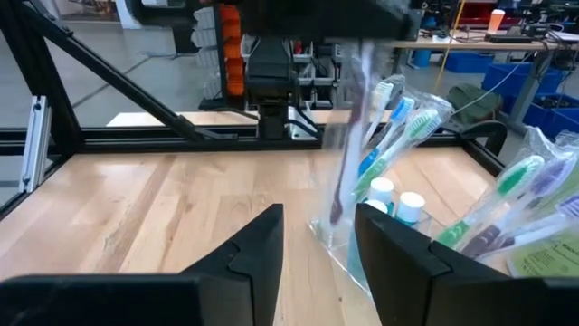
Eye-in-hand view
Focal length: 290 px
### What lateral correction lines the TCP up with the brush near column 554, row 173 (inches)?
5.6 in to the right

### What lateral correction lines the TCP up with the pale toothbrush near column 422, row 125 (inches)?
4.5 in to the right

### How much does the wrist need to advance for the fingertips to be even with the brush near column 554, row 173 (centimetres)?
about 5.9 cm

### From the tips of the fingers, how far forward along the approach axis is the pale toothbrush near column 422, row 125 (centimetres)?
about 17.5 cm

